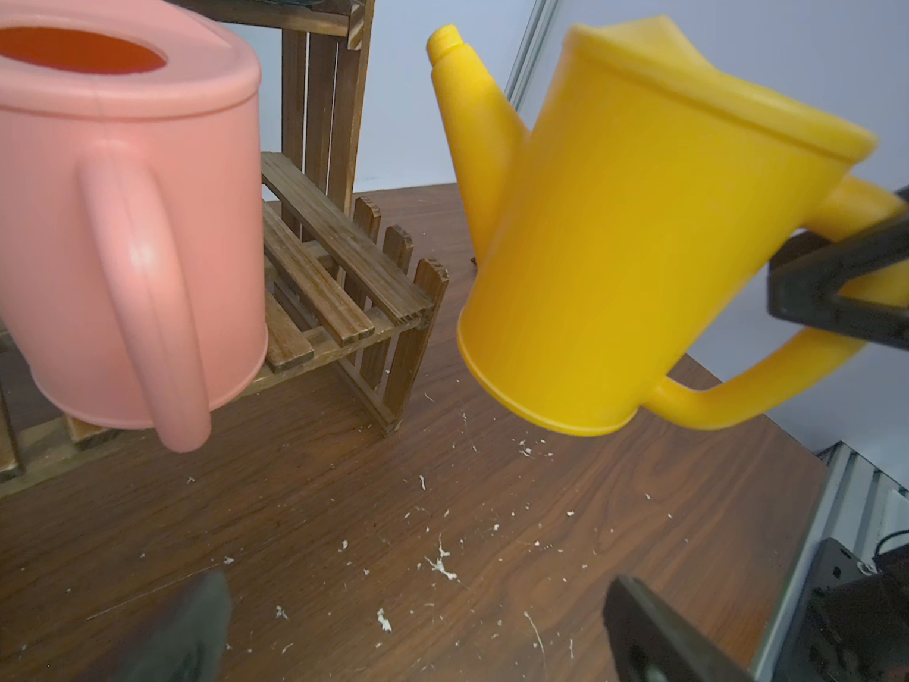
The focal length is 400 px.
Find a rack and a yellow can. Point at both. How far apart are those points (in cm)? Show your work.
Rack: pixel (334, 246), depth ~ 27.9 cm
Yellow can: pixel (612, 246), depth ~ 12.6 cm
Offset in the image plane ~ 12.3 cm
Depth offset = 27.9 - 12.6 = 15.3 cm
Total distance = sqrt(offset in the image plane**2 + depth offset**2) = sqrt(12.3**2 + 15.3**2) = 19.6 cm
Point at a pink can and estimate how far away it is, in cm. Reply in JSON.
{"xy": [74, 184], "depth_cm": 9.7}
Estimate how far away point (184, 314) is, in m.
0.11
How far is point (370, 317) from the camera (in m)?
0.26
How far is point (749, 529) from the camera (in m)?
0.42
